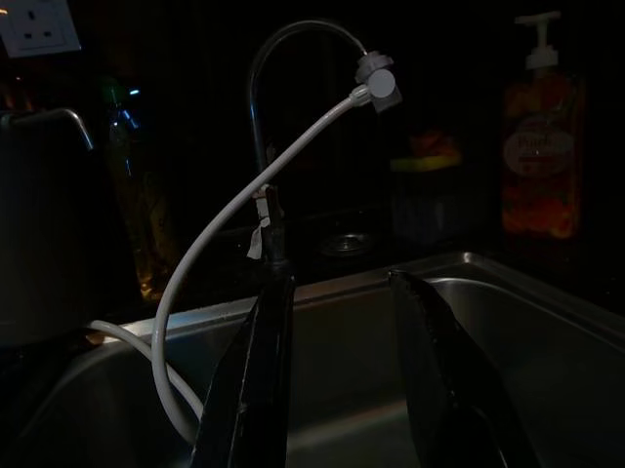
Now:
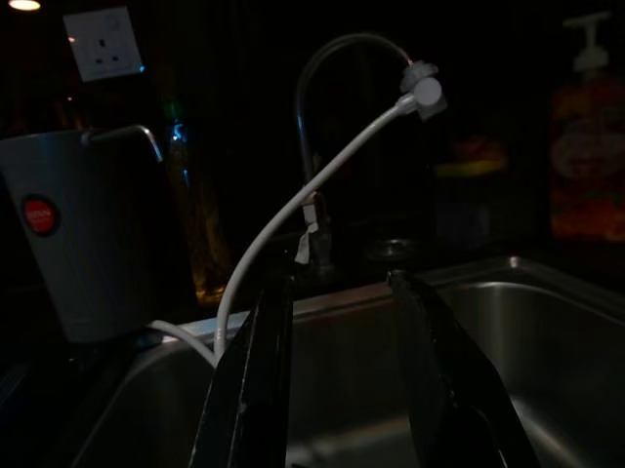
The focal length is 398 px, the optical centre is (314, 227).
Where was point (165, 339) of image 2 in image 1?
[106, 340]
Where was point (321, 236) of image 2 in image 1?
[274, 230]
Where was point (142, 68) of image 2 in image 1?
[80, 46]
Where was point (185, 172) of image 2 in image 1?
[127, 161]
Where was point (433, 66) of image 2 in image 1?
[387, 58]
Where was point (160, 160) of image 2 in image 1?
[91, 148]
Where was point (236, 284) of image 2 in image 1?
[178, 282]
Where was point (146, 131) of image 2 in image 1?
[75, 115]
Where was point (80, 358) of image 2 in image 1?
[3, 364]
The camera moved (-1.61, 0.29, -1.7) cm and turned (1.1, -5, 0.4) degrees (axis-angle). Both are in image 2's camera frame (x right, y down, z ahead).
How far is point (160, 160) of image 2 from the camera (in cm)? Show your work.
Same point in image 1: (91, 148)
Lens distortion: small
Without the rotation = (91, 148) rotated by (-1.1, 5, -0.4) degrees = (135, 161)
Shift in x = 135 − 160 = -25 px
Pixels from centre = 135 − 314 = -179 px
Depth = (focal length × move right − pixels from centre × move ahead) / shift = (398 × (-1.61) − (-179) × (-1.7)) / (-25) = (-640.78 − 304.3) / (-25) = -945.08 / (-25) = 37.8 cm
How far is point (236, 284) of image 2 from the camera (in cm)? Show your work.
Same point in image 1: (178, 282)
Lens distortion: small
Without the rotation = (178, 282) rotated by (-1.1, 5, -0.4) degrees = (216, 289)
Shift in x = 216 − 236 = -20 px
Pixels from centre = 216 − 314 = -98 px
Depth = (focal length × move right − pixels from centre × move ahead) / shift = (398 × (-1.61) − (-98) × (-1.7)) / (-20) = (-640.78 − 166.6) / (-20) = -807.38 / (-20) = 40.4 cm
